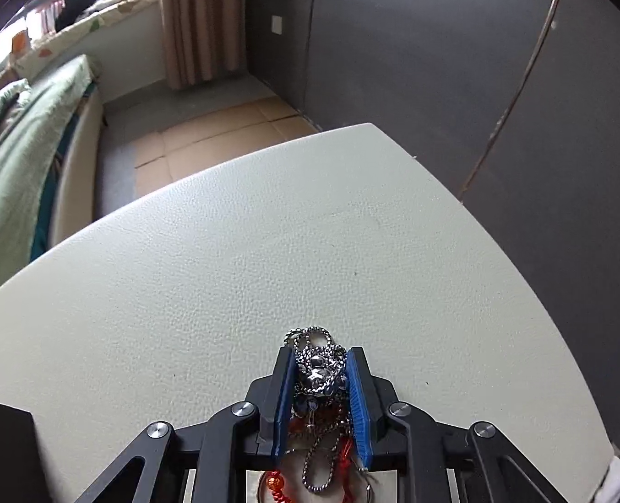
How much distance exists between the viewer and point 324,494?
0.088m

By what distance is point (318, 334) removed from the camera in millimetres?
127

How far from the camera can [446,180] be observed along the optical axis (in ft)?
1.910

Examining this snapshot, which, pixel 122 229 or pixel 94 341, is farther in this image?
pixel 122 229

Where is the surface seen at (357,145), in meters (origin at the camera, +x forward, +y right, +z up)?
(0.215, 0.037, 0.086)

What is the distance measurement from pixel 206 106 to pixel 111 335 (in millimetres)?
1299

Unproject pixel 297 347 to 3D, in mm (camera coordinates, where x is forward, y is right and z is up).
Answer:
(122, -6, -43)

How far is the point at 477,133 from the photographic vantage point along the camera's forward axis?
45.5 cm

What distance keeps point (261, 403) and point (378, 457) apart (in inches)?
1.61

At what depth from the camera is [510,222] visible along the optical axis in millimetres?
460

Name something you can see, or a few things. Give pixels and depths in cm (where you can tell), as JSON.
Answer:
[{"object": "green quilt", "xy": [10, 170]}, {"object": "red beaded cord bracelet", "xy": [282, 497]}, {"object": "cream table", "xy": [225, 262], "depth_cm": 15.1}, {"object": "dark wall", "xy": [454, 56]}]

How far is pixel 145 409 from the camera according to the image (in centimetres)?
10.3

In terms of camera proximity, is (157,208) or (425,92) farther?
(425,92)

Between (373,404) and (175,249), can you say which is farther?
(175,249)

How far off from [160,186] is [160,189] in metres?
0.761

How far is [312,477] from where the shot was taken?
0.093 meters

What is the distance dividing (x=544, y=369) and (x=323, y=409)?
5.49 inches

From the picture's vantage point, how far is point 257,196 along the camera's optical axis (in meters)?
0.180
